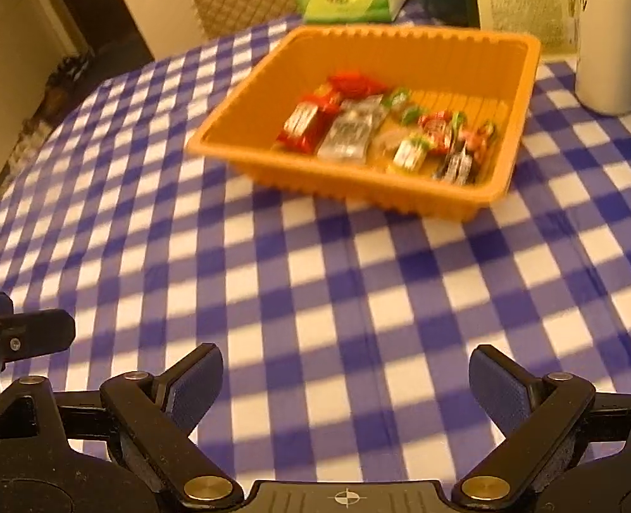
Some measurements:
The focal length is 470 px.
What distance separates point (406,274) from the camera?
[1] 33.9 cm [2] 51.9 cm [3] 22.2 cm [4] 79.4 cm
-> 1
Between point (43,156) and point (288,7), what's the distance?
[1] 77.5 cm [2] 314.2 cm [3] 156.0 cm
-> 1
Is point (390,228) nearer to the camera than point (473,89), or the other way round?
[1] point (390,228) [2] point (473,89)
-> 1
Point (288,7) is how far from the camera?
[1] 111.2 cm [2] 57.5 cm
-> 1
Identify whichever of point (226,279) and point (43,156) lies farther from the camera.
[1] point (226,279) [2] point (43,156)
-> 2
